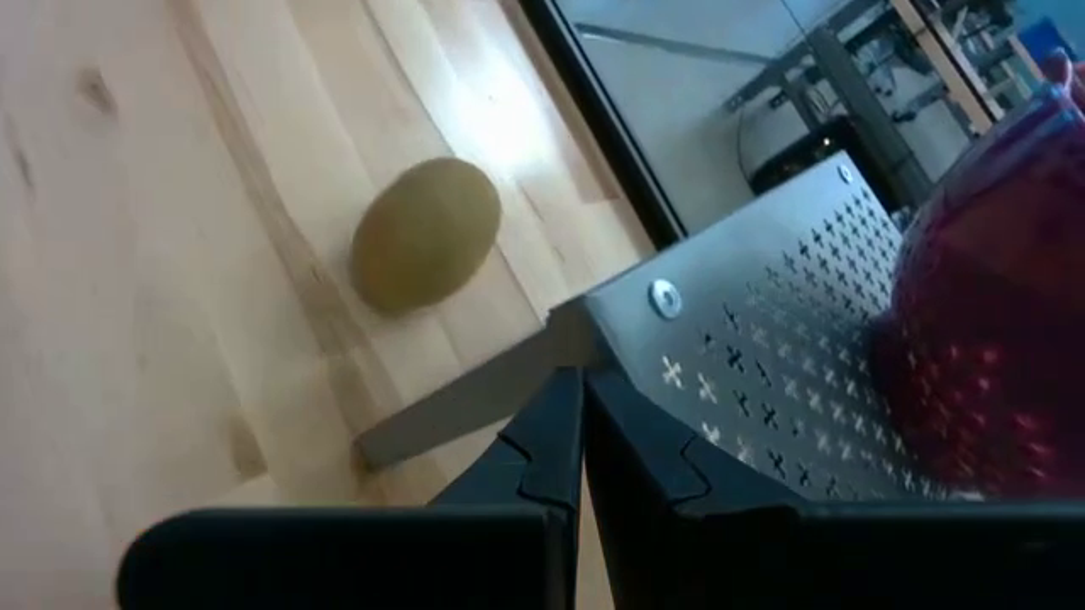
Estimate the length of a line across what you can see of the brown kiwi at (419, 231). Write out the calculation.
True span ≈ 4.9 cm
Edges: (381, 193), (468, 281)
Apparent span = √((468 − 381)² + (281 − 193)²) = 124 px
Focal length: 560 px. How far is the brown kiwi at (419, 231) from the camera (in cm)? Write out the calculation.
Distance from the camera = focal length × true span ÷ apparent span = 560 × 4.9 ÷ 124 = 22.1 cm
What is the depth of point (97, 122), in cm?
19.8
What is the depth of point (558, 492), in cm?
6.1
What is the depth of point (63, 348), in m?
0.166
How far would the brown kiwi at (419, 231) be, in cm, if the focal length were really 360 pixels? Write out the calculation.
Distance from the camera = focal length × true span ÷ apparent span = 360 × 4.9 ÷ 124 = 14.2 cm
